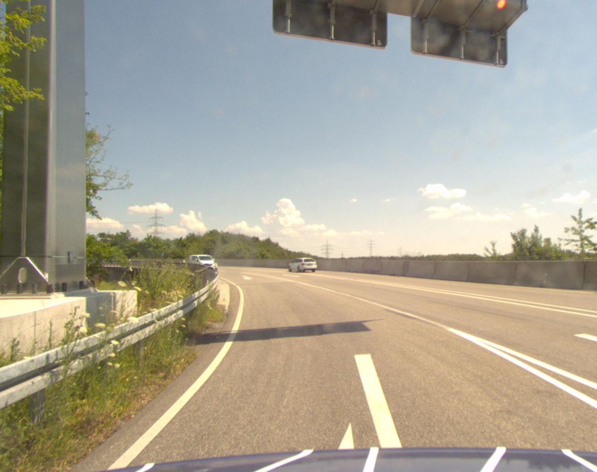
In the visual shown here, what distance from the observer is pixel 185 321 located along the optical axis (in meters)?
8.28

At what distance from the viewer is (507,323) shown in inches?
308

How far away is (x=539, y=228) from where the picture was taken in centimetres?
2090

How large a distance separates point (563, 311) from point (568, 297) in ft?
11.4

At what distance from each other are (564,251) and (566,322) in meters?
17.3

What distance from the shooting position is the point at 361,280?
2475 cm

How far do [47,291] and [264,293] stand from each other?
445 inches

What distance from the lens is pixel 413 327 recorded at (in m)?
8.23

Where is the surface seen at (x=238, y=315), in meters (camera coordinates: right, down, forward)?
(-1.62, 2.41, 11.69)

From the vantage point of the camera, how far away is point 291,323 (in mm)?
9943

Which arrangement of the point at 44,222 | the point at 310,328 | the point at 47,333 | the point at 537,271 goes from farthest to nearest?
the point at 537,271, the point at 310,328, the point at 44,222, the point at 47,333

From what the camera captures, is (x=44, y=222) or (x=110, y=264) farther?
(x=110, y=264)

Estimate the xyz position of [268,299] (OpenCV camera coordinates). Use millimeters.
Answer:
(-1030, 2582, 15516)

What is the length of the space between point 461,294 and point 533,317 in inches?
233

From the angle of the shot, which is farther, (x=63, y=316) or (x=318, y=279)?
(x=318, y=279)

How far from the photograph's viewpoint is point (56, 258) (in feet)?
25.2

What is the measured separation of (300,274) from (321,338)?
2635 cm

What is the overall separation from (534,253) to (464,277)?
5.16 metres

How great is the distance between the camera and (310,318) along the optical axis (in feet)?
34.3

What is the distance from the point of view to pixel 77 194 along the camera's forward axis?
332 inches

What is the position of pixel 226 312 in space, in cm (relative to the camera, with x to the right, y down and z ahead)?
(-203, 240, 1215)

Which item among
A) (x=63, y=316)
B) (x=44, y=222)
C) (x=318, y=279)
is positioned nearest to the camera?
(x=63, y=316)

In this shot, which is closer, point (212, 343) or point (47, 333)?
point (47, 333)
